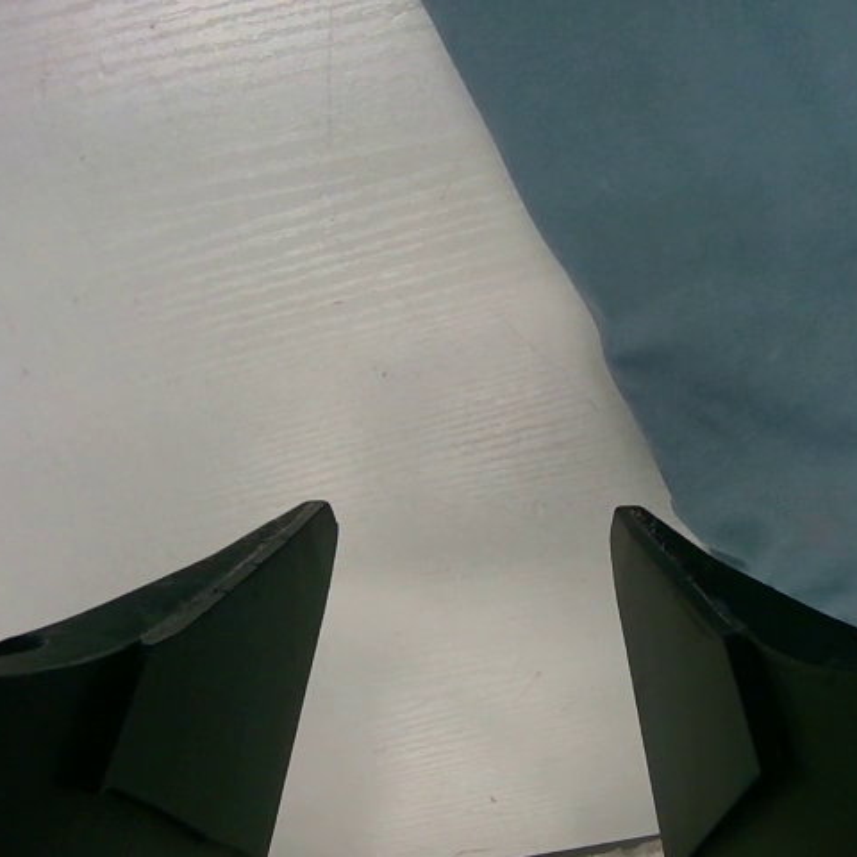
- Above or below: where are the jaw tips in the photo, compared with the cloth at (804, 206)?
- Below
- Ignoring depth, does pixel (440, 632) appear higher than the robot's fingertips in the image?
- No
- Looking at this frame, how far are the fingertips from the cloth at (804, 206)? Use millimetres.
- Approximately 135 mm
